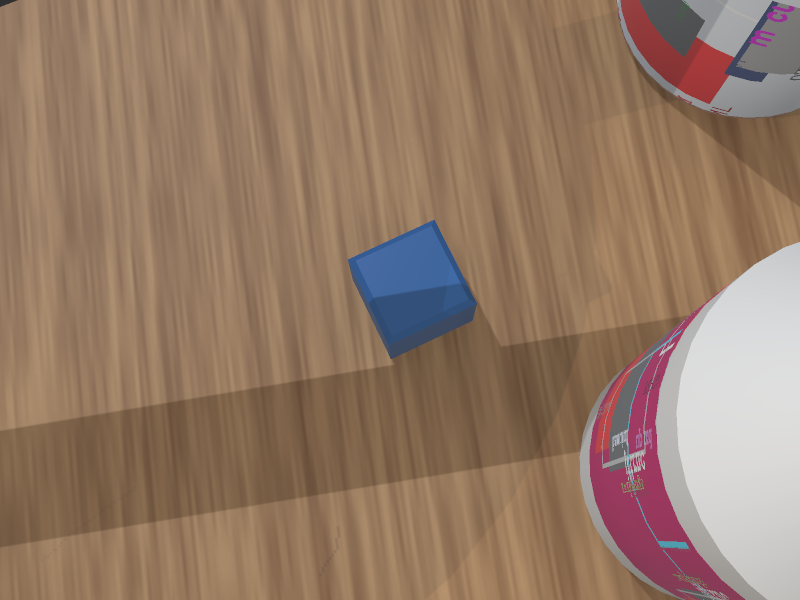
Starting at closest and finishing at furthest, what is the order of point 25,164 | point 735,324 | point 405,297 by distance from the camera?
1. point 735,324
2. point 405,297
3. point 25,164

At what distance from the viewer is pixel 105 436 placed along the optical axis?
0.253 meters

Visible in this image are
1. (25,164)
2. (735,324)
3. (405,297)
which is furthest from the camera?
(25,164)

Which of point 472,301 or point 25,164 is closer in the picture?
point 472,301

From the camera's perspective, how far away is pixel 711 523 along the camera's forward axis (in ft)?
0.499

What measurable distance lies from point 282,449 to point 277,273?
0.045m

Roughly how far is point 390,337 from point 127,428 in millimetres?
72

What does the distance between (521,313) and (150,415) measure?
0.096 m

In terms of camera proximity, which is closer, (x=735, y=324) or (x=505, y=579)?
(x=735, y=324)

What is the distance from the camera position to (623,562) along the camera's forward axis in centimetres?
24.1

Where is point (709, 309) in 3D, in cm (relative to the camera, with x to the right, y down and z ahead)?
(4.9, 0.2, 16.1)

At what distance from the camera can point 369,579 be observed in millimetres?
245

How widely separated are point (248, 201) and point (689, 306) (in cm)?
11.6

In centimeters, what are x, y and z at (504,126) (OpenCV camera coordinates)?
(2.7, -4.6, 27.0)

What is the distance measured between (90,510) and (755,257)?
6.98 inches

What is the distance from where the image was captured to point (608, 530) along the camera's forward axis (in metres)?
0.231

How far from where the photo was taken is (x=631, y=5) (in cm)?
25.8

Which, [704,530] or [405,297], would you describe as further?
[405,297]

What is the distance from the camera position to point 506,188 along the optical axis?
0.266 metres

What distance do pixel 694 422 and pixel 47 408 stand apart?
0.167 meters

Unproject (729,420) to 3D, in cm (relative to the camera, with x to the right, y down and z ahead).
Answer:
(4.8, 1.7, 14.9)

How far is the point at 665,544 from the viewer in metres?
0.184

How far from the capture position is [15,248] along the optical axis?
26.4cm
